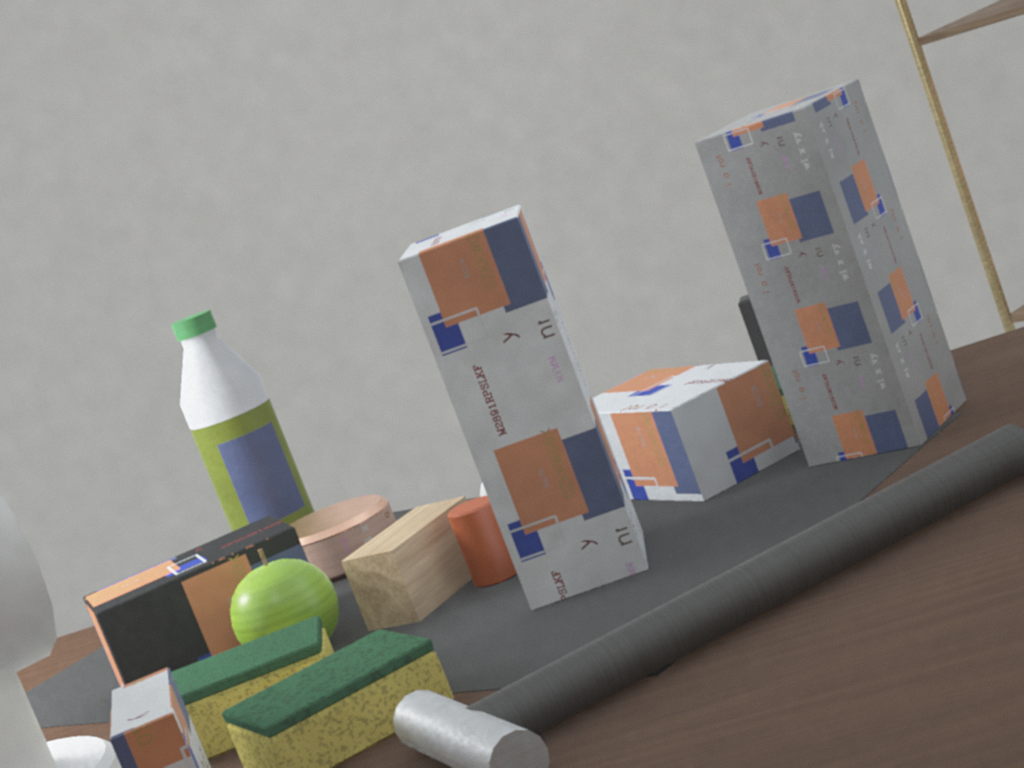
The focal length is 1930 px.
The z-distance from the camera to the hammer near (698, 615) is 0.867 meters.
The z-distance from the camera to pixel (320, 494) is 4.359 meters.
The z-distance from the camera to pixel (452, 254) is 1.001 meters.
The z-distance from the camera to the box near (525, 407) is 1.015 meters.
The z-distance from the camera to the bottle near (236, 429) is 1.372 meters.
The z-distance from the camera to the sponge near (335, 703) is 0.903 meters.
